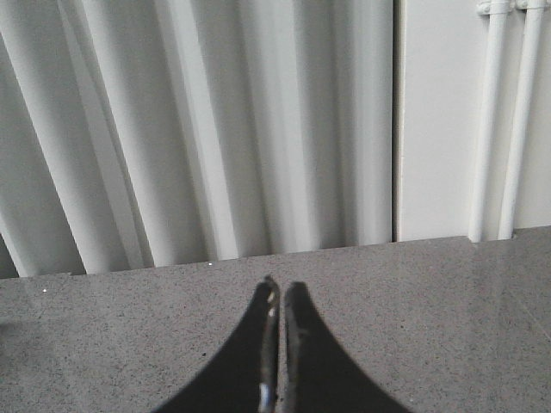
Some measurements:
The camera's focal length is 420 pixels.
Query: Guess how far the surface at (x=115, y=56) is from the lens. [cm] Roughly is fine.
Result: 60 cm
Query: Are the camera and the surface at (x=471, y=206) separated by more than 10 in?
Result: Yes
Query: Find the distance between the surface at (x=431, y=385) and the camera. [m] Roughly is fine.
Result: 0.46 m
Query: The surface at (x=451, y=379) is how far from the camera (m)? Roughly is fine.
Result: 0.46 m
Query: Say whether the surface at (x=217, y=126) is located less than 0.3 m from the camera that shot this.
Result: No
